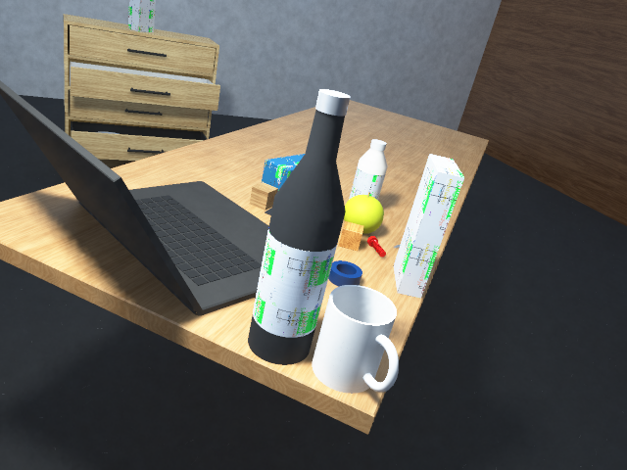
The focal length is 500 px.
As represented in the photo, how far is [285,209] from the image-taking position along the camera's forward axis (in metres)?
0.491

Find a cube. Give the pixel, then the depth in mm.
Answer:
(351, 236), 854 mm

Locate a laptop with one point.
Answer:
[175,211]

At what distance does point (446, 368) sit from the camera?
162.7 cm

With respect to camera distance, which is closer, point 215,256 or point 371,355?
point 371,355

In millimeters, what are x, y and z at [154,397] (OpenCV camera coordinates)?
(-408, 416, 1273)

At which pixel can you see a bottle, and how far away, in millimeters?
[370, 171], 981 millimeters

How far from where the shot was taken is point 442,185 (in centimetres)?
68.4

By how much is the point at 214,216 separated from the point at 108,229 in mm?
171

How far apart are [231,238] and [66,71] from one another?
1791 mm

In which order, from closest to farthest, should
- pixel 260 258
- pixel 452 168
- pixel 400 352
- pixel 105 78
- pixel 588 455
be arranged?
pixel 400 352, pixel 452 168, pixel 260 258, pixel 588 455, pixel 105 78

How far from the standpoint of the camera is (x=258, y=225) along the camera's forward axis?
0.845 m

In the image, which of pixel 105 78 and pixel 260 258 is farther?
pixel 105 78

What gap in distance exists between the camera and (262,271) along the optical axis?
0.541 meters

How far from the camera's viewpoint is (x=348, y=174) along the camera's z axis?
48.45 inches

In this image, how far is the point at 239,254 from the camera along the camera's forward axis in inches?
29.29

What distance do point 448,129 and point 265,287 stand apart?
1671 millimetres

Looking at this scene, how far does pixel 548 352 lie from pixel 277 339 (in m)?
1.607

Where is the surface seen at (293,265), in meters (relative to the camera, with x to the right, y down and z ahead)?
(-0.021, 0.032, 0.509)

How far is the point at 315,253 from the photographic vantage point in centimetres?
50.4
